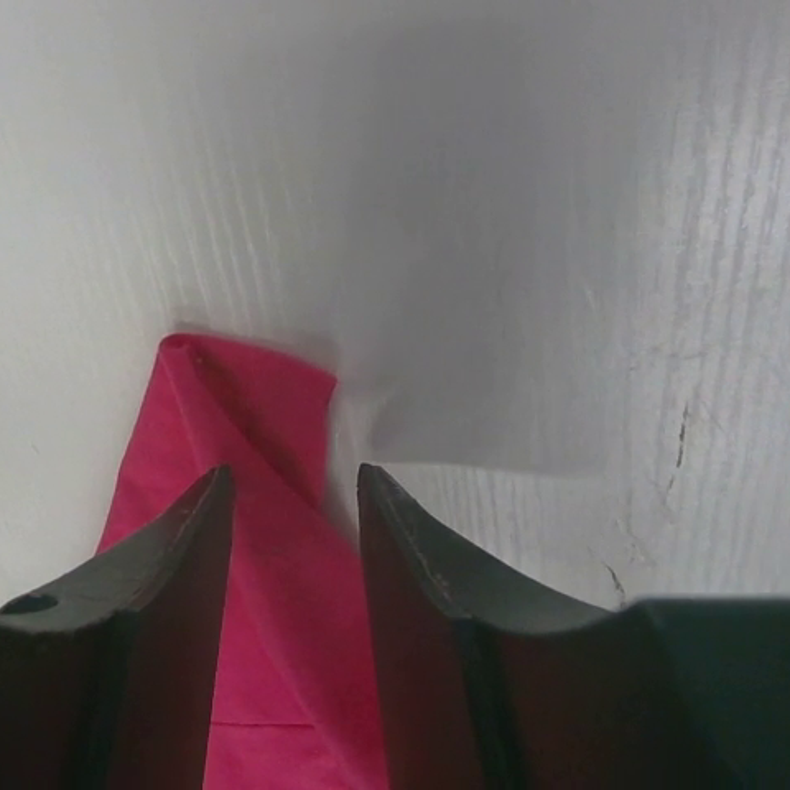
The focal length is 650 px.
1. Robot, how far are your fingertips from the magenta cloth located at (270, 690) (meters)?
About 0.093 meters
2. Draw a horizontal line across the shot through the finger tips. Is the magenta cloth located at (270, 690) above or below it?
Below
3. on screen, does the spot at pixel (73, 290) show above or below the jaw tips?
Above
